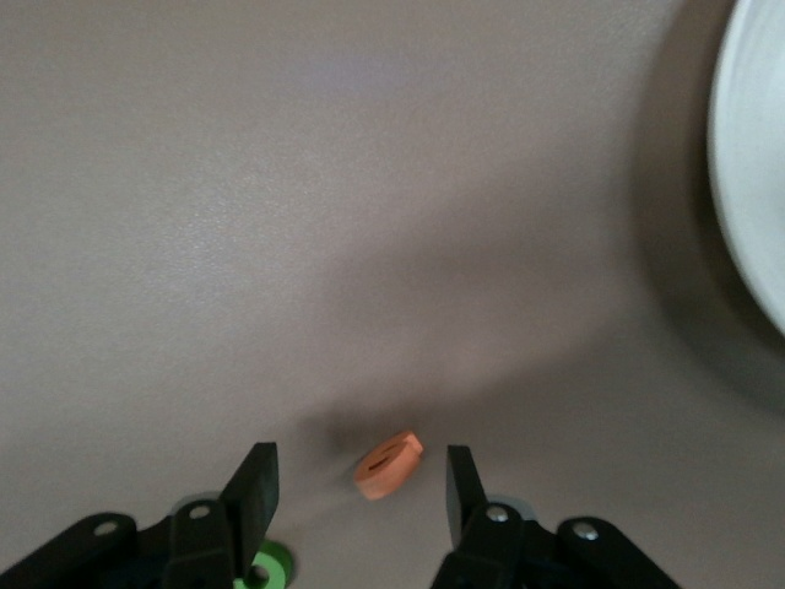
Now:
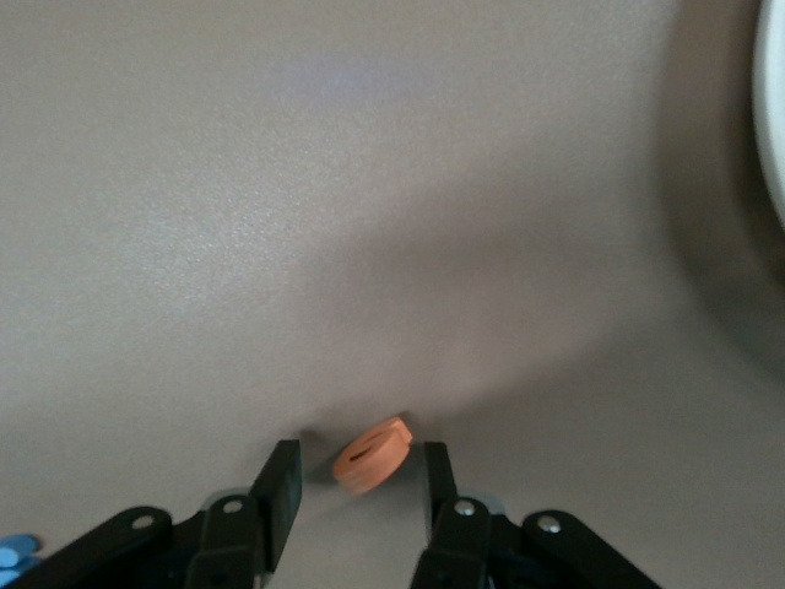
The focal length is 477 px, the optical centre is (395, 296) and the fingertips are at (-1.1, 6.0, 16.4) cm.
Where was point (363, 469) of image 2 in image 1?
[380, 476]
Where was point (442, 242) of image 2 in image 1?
[445, 252]
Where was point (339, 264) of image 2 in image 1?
[350, 271]
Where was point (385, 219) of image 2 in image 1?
[395, 228]
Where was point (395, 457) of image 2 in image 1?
[408, 465]
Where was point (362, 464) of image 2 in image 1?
[380, 472]
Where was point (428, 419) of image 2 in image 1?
[433, 417]
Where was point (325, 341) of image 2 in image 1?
[341, 351]
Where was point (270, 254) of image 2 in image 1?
[286, 263]
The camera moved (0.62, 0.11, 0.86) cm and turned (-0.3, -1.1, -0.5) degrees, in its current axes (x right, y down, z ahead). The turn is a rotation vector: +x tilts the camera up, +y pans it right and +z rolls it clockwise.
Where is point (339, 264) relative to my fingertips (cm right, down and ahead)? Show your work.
In image 1: (350, 271)
Lens distortion: small
Corrected for the turn = (350, 271) rotated by (0.3, 1.1, 0.5) degrees = (359, 268)
Disparity in x = 359 − 339 = 20 px
Pixels from centre = 359 − 395 = -36 px
Depth = (focal length × move right − pixels from centre × move ahead) / disparity = (477 × 0.62 − (-36) × 0.86) / 20 = (295.74 − (-30.96)) / 20 = 326.7 / 20 = 16.3 cm
Right of the camera = (x − centre x) × depth / focal length = (339 − 395) × 16.3 / 477 = -1.9 cm
Down from the camera = (y − centre y) × depth / focal length = (264 − 296) × 16.3 / 477 = -1.1 cm
From the fingertips = (right, down, depth) − fingertips = (-1.9, -1.1, 16.3) − (-1.1, 6.0, 16.4) = (-0.8, -7.1, -0.1) cm
Between the fingers? no
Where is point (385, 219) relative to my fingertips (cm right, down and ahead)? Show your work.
In image 1: (395, 228)
Lens distortion: small
Corrected for the turn = (395, 228) rotated by (0.3, 1.1, 0.5) degrees = (405, 225)
Disparity in x = 405 − 385 = 20 px
Pixels from centre = 405 − 395 = 10 px
Depth = (focal length × move right − pixels from centre × move ahead) / disparity = (477 × 0.62 − 10 × 0.86) / 20 = (295.74 − 8.6) / 20 = 287.14 / 20 = 14.4 cm
Right of the camera = (x − centre x) × depth / focal length = (385 − 395) × 14.4 / 477 = -0.3 cm
Down from the camera = (y − centre y) × depth / focal length = (219 − 296) × 14.4 / 477 = -2.3 cm
From the fingertips = (right, down, depth) − fingertips = (-0.3, -2.3, 14.4) − (-1.1, 6.0, 16.4) = (0.8, -8.3, -2.0) cm
Between the fingers? no
